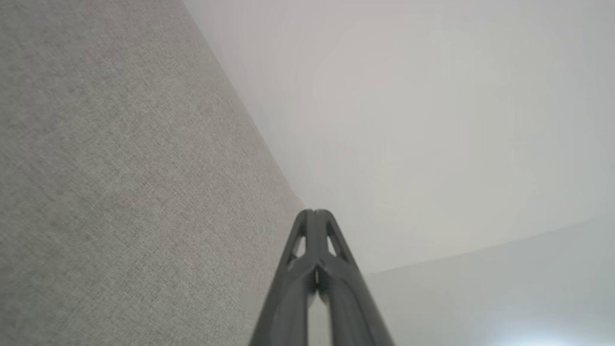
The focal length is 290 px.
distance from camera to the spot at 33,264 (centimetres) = 13
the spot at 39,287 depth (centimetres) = 13
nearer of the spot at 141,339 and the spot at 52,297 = spot at 52,297
